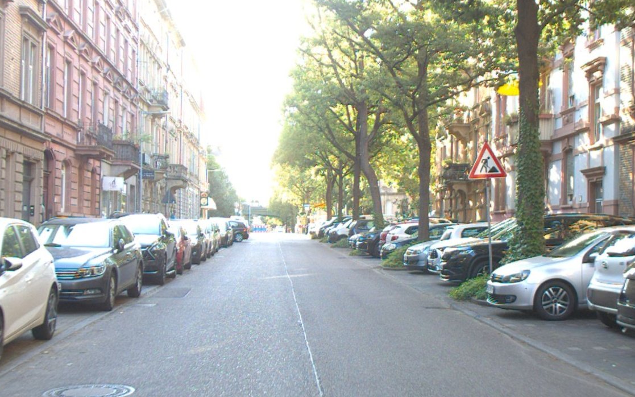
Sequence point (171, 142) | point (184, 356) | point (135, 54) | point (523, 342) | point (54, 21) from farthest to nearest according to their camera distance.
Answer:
1. point (171, 142)
2. point (135, 54)
3. point (54, 21)
4. point (523, 342)
5. point (184, 356)

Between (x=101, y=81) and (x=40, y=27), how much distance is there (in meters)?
12.2

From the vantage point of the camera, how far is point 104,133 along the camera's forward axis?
3843 cm

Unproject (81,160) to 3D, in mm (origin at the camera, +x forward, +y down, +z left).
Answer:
(38370, -1487, 9833)

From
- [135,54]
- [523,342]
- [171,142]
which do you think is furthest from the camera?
[171,142]

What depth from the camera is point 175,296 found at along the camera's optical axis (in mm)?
18367

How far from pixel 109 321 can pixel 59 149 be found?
2202 cm

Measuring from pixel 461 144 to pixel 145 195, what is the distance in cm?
2038

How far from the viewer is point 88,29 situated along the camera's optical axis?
3984cm

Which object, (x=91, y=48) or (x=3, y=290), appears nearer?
(x=3, y=290)

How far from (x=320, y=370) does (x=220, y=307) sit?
6.88 meters

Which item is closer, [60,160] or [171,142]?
[60,160]

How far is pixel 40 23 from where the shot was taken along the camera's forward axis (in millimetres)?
30696

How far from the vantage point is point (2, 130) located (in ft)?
87.7

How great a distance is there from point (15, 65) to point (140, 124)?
89.6ft

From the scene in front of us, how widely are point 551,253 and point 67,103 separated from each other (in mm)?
25374

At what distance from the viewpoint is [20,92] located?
2921cm

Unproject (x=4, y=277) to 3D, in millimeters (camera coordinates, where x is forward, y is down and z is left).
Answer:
(9440, 767, 3199)

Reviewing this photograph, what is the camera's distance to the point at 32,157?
1189 inches

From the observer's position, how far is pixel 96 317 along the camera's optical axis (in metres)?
14.1

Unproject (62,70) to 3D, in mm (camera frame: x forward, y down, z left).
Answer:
(34928, -4593, 9647)

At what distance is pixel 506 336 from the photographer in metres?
12.6

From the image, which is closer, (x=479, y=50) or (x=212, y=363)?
(x=212, y=363)
